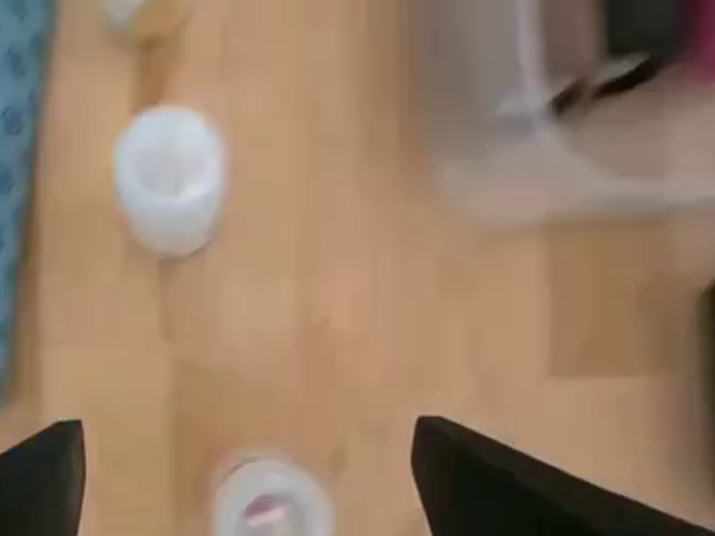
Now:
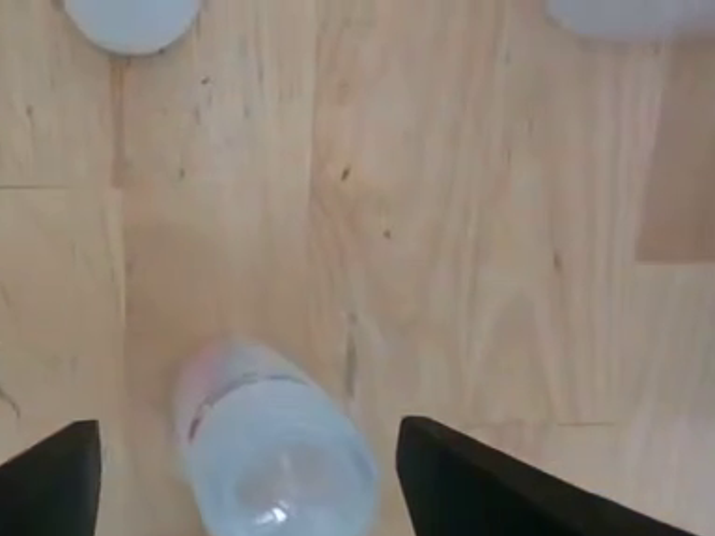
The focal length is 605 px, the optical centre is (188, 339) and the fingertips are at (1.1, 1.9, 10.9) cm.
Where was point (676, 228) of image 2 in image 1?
[577, 353]
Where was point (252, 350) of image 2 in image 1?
[265, 449]
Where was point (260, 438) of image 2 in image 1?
[261, 495]
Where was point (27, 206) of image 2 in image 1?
[105, 355]
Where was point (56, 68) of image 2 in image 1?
[124, 268]
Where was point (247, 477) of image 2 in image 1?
[250, 521]
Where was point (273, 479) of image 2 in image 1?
[269, 520]
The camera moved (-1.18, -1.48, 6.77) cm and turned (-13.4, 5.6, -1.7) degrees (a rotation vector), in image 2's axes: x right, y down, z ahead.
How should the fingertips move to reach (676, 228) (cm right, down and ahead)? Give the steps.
Match in image 1: (577, 353)
Lens distortion: small
Corrected for the turn = (577, 353) rotated by (13.4, -5.6, 1.7) degrees = (506, 223)
Parallax in x = 506 − 676 = -170 px
Pixels from centre = 506 − 188 = 318 px
Depth = (focal length × move right − pixels from centre × move ahead) ÷ parallax = (605 × (-1.18) − 318 × 6.77) ÷ (-170) = (-713.9 − 2152.86) ÷ (-170) = -2866.76 ÷ (-170) = 16.9 cm
Right of the camera ≈ 13.8 cm
Down from the camera ≈ -3.1 cm
Offset = (right, down, depth) − fingertips = (13.8, -3.1, 16.9) − (1.1, 1.9, 10.9) = (12.7, -5.0, 6.0) cm
Between the fingers? no
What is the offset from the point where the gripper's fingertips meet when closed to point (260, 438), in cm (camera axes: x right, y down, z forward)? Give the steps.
Match in image 1: (261, 495)
Lens distortion: small
Corrected for the turn = (261, 495) rotated by (13.4, -5.6, 1.7) degrees = (197, 351)
Parallax in y = 351 − 438 = -87 px
Pixels from centre = 351 − 339 = 12 px
Depth = (focal length × move down − pixels from centre × move ahead) ÷ parallax = (605 × (-1.48) − 12 × 6.77) ÷ (-87) = (-895.4 − 81.24) ÷ (-87) = -976.64 ÷ (-87) = 11.2 cm
Right of the camera = (x − centre x) × depth ÷ focal length = (260 − 188) × 11.2 ÷ 605 = 1.3 cm
Down from the camera = (y − centre y) × depth ÷ focal length = (438 − 339) × 11.2 ÷ 605 = 1.8 cm
Offset = (right, down, depth) − fingertips = (1.3, 1.8, 11.2) − (1.1, 1.9, 10.9) = (0.2, -0.1, 0.3) cm
Between the fingers? yes
